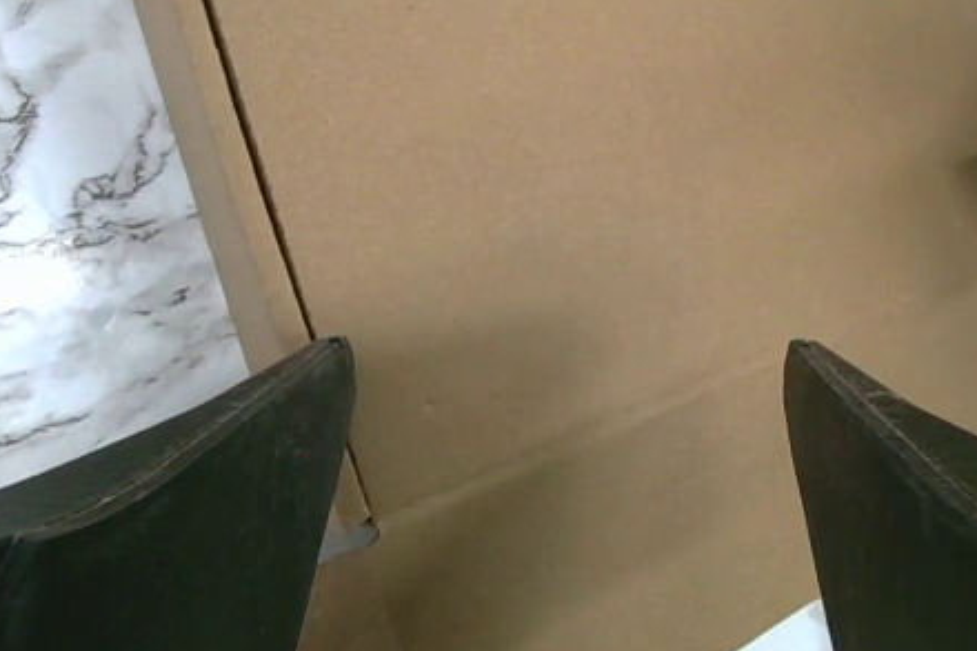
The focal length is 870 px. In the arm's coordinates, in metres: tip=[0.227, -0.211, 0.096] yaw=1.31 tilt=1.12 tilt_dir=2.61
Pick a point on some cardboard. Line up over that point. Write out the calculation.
Cardboard: at (602, 49)
Spot straight below the gripper: (510, 369)
Gap right in the picture ≈ 0.019 m
Gap up in the picture ≈ 0.068 m
Picture right, in the arm's axes = (cos(yaw), sin(yaw)) = (cos(1.31), sin(1.31)) = (0.258, 0.966)
Picture up, in the arm's axes = (-sin(yaw), cos(yaw)) = (-0.966, 0.258)
Move = gap right × picture right + gap up × picture up = 0.019 × (0.258, 0.966) + 0.068 × (-0.966, 0.258) = (-0.061, 0.036) m
New position = tip + move = (0.227, -0.211) + (-0.061, 0.036) = (0.166, -0.175) m
Distance to move = √((-0.061)² + 0.036²) = 0.071 m
Lined up before moving (within 0.02 m)? 0.071 ≥ 0.02, so no
